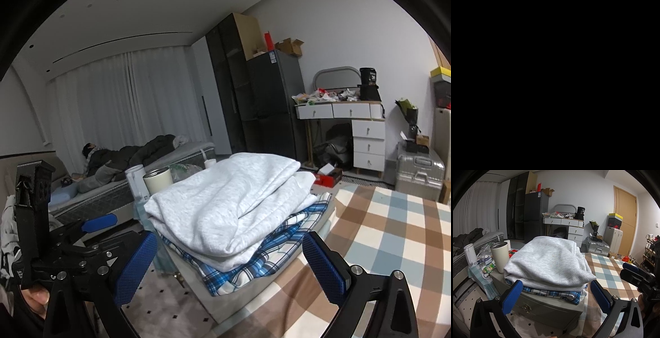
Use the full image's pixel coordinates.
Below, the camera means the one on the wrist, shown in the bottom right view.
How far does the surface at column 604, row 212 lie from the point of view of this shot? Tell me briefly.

From the viewpoint of this photo, the surface at column 604, row 212 is 59.3 inches away.

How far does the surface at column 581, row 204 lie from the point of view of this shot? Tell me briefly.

From the viewpoint of this photo, the surface at column 581, row 204 is 61.9 inches away.

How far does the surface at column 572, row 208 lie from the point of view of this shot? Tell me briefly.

From the viewpoint of this photo, the surface at column 572, row 208 is 63.7 inches away.

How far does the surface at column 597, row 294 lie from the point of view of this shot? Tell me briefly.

From the viewpoint of this photo, the surface at column 597, row 294 is 2.9 inches away.

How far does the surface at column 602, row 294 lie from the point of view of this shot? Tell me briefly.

From the viewpoint of this photo, the surface at column 602, row 294 is 2.6 inches away.

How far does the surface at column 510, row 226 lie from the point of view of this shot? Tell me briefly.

From the viewpoint of this photo, the surface at column 510, row 226 is 75.1 inches away.

